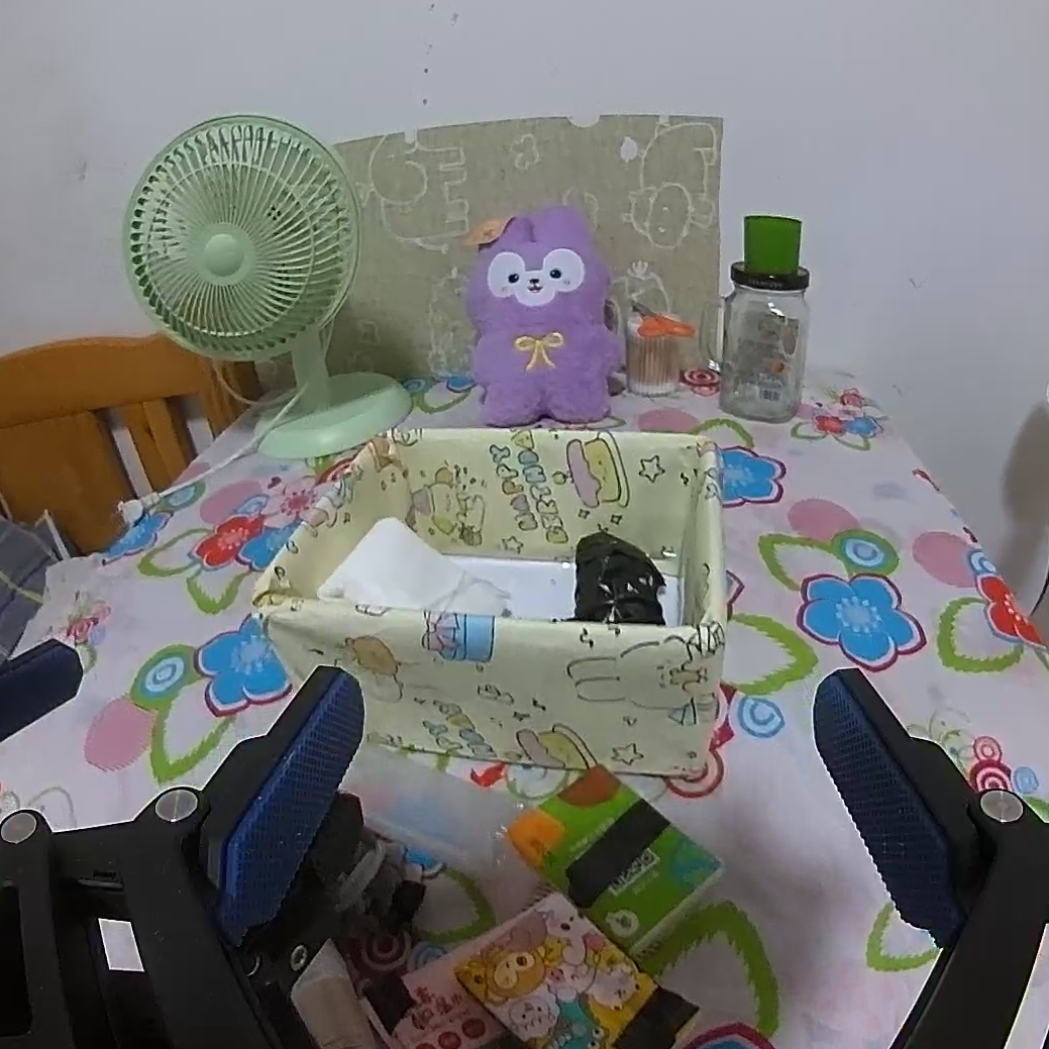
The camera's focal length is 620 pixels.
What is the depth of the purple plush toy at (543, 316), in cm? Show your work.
True size ≈ 12.4 cm
Edge pixels: (472, 322), (605, 311)
Size in the image = √((605 − 472)² + (322 − 311)²) = 133 px
Depth = focal length × true size / size in the image = 620 × 12.4 / 133 = 57.8 cm
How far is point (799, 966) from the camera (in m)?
0.181
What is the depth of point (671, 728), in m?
0.237
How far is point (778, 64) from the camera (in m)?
0.487
